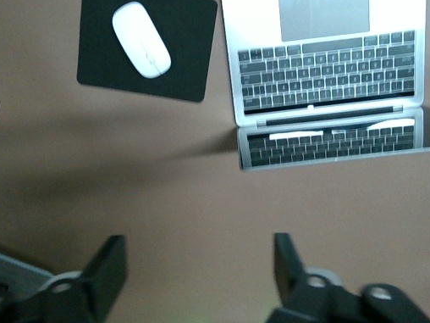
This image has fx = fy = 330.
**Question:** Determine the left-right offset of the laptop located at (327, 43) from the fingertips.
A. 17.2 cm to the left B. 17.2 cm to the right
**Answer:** B. 17.2 cm to the right

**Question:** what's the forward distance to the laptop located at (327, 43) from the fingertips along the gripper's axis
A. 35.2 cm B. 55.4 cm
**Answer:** A. 35.2 cm

